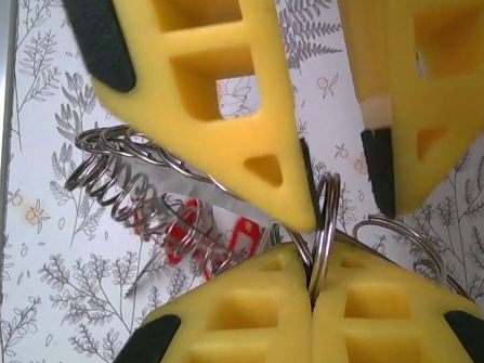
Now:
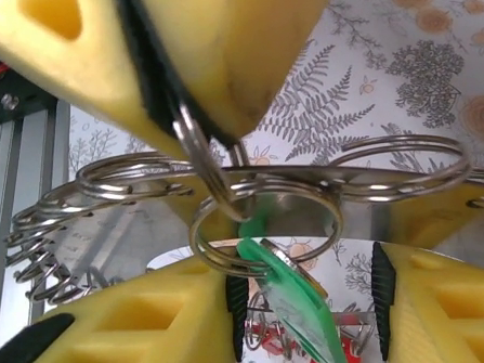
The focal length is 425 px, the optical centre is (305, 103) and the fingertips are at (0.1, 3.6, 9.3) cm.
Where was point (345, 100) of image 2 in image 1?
[328, 8]
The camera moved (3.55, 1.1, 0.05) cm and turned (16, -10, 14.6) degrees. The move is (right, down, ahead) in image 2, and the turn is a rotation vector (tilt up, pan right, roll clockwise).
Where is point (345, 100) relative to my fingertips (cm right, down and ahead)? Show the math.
Match in image 1: (328, 8)
Lens distortion: small
Without the rotation = (328, 8) rotated by (-16, 10, -14.6) degrees = (392, 114)
Disparity in x = 392 - 345 = 47 px
Pixels from centre = 392 - 305 = 87 px
Depth = (focal length * move right - pixels from centre * move ahead) / disparity = (425 * 3.55 - 87 * 0.05) / 47 = (1508.75 - 4.35) / 47 = 1504.4 / 47 = 32.0 cm
Right of the camera = (x - centre x) * depth / focal length = (345 - 305) * 32.0 / 425 = 3.0 cm
Down from the camera = (y - centre y) * depth / focal length = (100 - 103) * 32.0 / 425 = -0.2 cm
From the fingertips = (right, down, depth) - fingertips = (3.0, -0.2, 32.0) - (0.1, 3.6, 9.3) = (2.9, -3.8, 22.7) cm
Would the fingertips close on that exact spot? no
